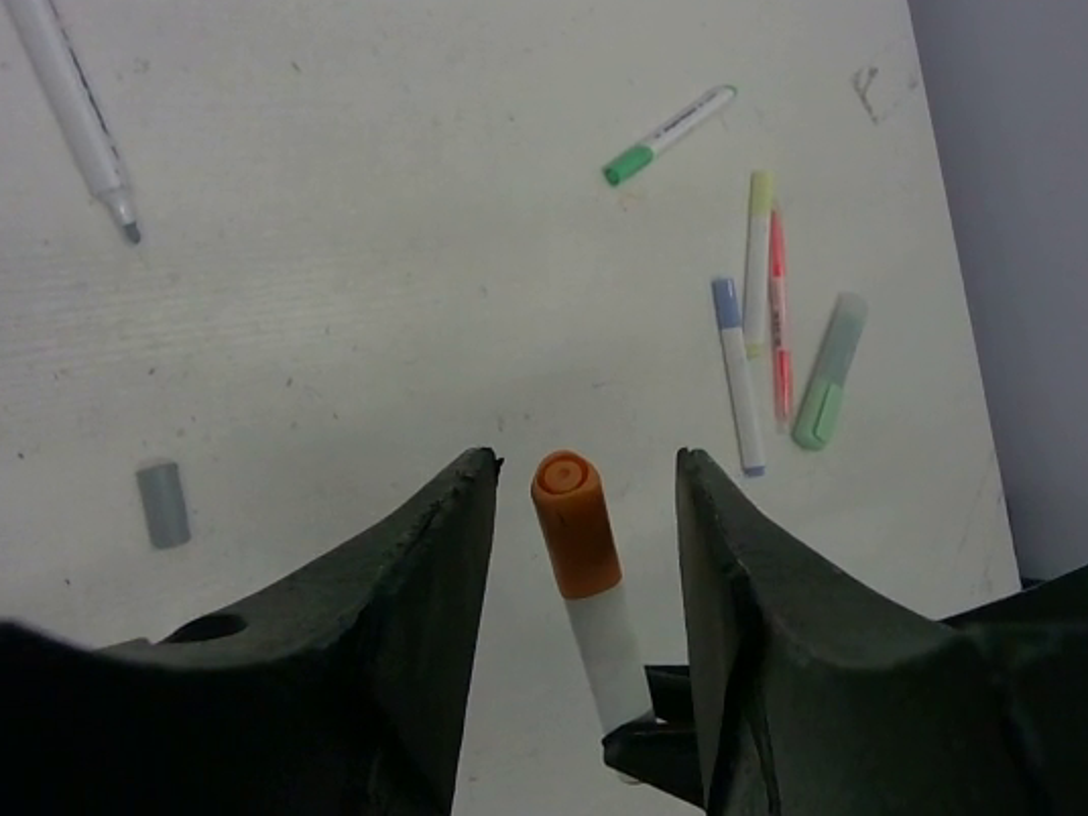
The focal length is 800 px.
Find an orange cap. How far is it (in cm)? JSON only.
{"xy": [566, 485], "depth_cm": 13.9}
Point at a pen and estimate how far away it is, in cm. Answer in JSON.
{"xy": [647, 149], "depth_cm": 45.8}
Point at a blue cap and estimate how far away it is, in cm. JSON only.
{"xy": [722, 287], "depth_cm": 48.9}
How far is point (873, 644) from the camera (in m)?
0.066
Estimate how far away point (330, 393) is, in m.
0.340
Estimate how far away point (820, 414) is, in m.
0.521
